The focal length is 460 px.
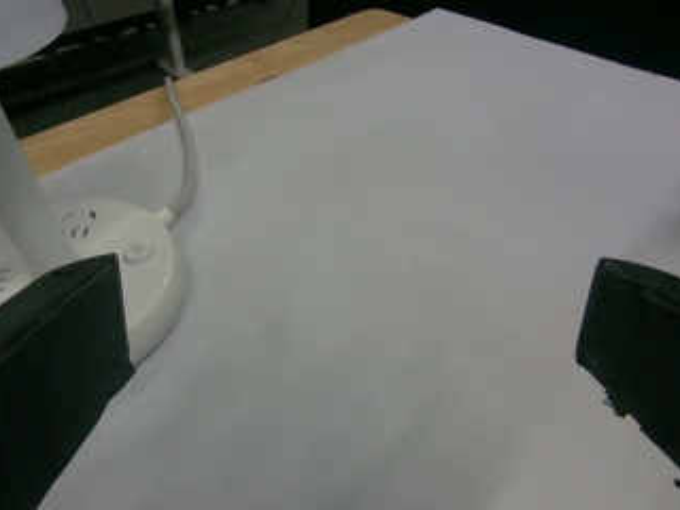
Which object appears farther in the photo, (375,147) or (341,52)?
(341,52)

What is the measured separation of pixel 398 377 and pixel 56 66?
78.90 inches

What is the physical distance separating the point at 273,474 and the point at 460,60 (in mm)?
434

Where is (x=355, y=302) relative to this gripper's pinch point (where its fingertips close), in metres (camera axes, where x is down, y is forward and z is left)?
(0.020, 0.141, -0.006)

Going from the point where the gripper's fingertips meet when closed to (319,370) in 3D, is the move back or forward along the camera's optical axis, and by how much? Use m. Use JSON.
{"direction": "forward", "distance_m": 0.111}

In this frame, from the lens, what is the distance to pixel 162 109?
1.387 feet

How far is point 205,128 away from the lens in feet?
1.206

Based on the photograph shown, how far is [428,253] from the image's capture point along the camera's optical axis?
0.283m

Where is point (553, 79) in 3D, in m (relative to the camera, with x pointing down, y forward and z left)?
(-0.168, 0.453, -0.203)

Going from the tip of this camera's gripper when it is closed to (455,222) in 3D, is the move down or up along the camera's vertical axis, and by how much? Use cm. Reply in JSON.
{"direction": "up", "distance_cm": 2.8}

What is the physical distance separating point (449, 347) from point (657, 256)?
0.507ft

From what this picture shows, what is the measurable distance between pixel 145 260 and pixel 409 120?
25.4cm

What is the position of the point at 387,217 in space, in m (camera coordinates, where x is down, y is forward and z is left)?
(-0.024, 0.304, -0.031)

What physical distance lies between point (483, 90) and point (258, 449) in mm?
374

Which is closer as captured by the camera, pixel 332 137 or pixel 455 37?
pixel 332 137

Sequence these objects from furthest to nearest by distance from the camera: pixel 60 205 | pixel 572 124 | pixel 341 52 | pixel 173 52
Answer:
pixel 173 52, pixel 341 52, pixel 572 124, pixel 60 205

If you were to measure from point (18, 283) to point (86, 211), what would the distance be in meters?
0.056

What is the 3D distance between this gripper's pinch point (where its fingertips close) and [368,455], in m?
0.116

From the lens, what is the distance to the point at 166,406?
0.205 metres

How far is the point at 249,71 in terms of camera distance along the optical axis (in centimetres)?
48.1

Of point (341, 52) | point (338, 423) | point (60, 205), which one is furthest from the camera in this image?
point (341, 52)

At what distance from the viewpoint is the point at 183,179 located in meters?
0.319

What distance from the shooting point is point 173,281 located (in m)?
0.224

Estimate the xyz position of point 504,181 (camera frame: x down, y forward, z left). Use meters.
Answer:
(-0.052, 0.337, -0.117)

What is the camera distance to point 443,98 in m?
0.420

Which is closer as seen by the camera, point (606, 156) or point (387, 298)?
point (387, 298)

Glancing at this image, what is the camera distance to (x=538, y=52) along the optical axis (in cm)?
49.6
